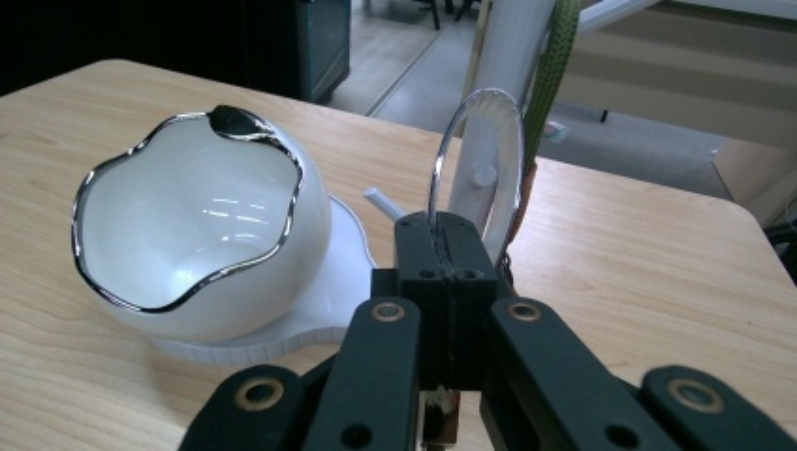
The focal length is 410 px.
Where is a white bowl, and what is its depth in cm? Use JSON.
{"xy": [200, 211], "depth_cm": 26.8}
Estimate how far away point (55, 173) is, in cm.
35.9
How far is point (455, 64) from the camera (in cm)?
245.2
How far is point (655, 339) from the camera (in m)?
0.285
